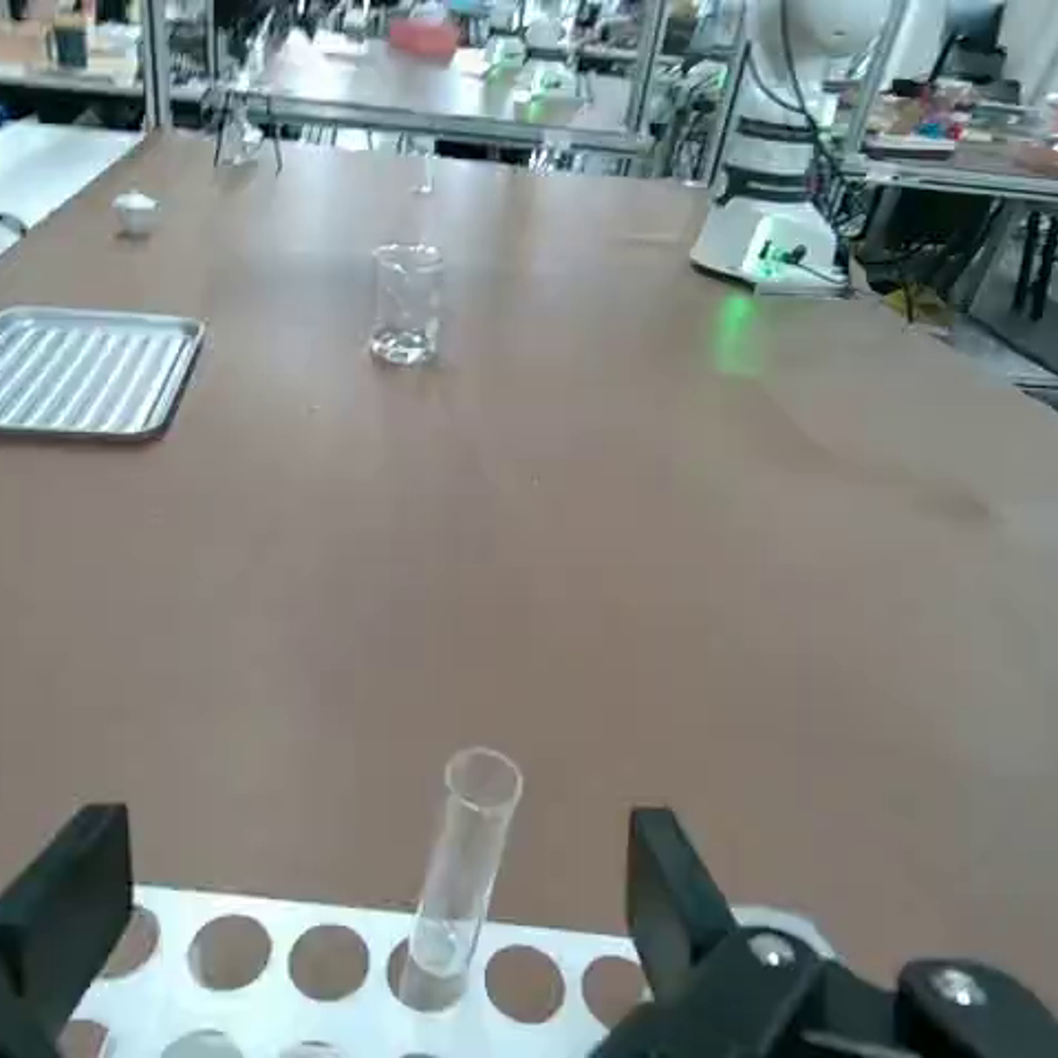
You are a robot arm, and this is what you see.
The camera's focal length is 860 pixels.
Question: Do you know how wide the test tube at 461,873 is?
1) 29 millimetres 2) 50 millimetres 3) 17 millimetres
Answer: 3

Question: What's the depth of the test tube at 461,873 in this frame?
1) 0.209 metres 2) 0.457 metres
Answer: 1

